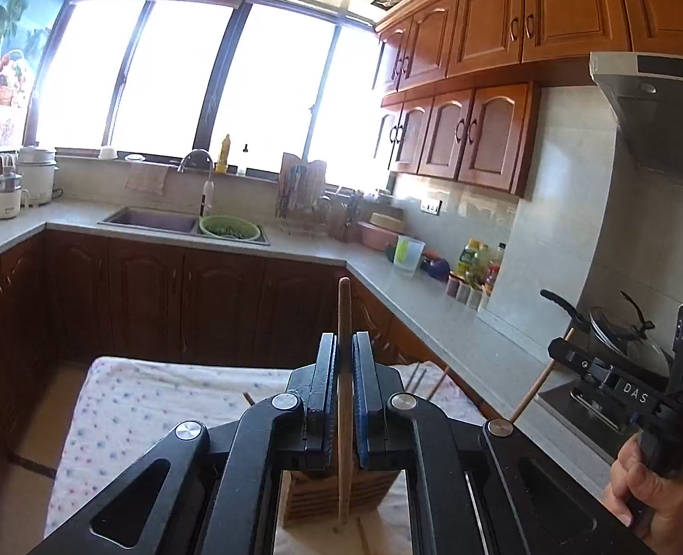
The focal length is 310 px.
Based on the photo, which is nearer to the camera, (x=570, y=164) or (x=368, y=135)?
(x=570, y=164)

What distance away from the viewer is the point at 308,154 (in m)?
1.911

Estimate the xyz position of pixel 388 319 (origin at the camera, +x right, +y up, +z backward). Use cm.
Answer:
(16.0, -14.5, -106.6)

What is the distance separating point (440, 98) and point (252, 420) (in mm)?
1556

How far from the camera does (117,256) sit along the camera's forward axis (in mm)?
1068

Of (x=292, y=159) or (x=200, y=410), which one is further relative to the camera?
(x=292, y=159)

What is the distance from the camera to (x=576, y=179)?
714mm

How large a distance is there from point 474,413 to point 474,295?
62.4 centimetres

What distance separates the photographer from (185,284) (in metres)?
1.223

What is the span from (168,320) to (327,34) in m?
1.985

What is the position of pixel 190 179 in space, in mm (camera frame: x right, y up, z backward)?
(-841, 534, -1541)

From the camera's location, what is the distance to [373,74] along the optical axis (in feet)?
5.496

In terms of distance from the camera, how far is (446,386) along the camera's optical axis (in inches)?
27.46

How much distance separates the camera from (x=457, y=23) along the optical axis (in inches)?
37.96

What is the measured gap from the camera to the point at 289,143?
185.6 cm

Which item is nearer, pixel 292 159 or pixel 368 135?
pixel 292 159

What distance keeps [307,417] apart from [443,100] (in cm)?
152.5

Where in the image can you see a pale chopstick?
(343, 412)

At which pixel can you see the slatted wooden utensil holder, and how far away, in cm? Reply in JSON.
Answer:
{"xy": [329, 492], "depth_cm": 29.4}
